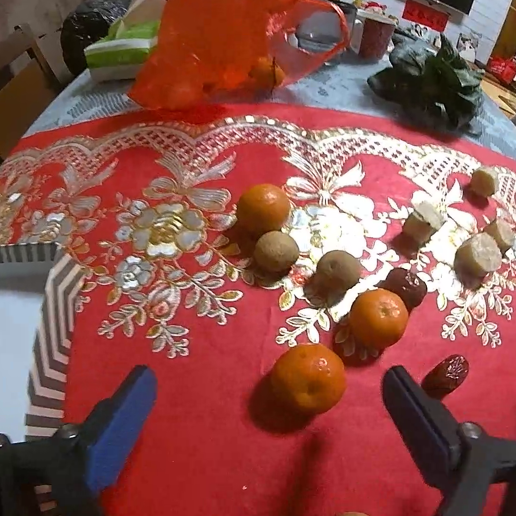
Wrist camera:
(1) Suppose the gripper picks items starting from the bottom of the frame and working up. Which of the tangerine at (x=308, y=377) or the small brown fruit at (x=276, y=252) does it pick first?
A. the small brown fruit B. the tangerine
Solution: B
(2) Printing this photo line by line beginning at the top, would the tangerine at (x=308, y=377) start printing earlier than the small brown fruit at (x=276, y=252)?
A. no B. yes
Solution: A
